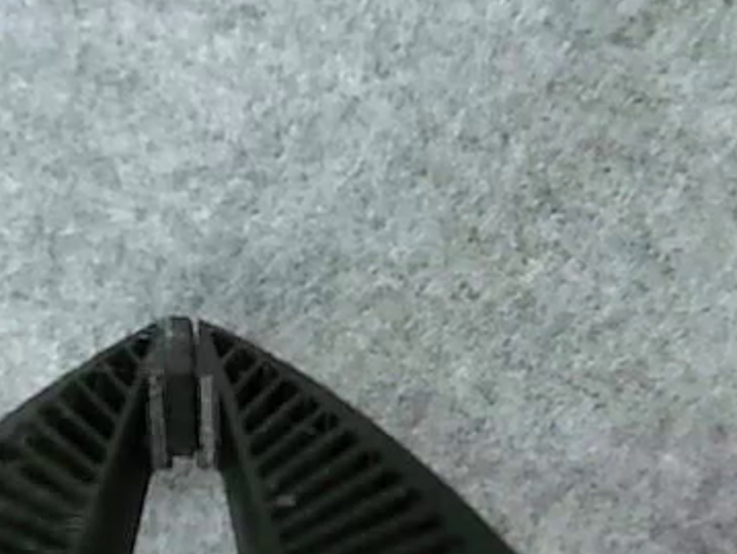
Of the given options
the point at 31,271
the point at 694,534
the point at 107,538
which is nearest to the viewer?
the point at 107,538

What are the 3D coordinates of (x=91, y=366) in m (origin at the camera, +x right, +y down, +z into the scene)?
(-0.034, 0.011, 0.114)

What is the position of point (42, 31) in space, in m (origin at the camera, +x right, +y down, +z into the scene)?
(-0.044, -0.034, 0.122)

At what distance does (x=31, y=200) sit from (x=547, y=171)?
0.08 m

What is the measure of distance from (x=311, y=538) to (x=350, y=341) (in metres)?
0.06

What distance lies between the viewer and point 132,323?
13.3cm

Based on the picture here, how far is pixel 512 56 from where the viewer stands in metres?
0.14

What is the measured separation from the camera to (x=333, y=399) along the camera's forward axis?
0.11m

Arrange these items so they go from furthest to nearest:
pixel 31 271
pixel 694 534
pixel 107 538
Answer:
1. pixel 694 534
2. pixel 31 271
3. pixel 107 538

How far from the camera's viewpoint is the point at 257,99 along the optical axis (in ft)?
0.43

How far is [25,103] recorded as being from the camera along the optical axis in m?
0.12

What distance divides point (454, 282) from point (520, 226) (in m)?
0.01

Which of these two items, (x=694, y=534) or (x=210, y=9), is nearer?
(x=210, y=9)

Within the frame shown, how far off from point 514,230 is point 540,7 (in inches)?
1.33

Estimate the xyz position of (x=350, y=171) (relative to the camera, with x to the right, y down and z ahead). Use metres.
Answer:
(-0.003, -0.016, 0.138)

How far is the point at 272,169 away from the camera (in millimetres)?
135

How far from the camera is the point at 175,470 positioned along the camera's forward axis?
0.454ft

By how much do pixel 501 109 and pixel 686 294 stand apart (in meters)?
0.04

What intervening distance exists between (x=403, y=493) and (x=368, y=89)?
63 millimetres

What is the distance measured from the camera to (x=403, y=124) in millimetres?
139

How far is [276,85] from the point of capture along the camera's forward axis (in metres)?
0.13

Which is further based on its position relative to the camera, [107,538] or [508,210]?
[508,210]
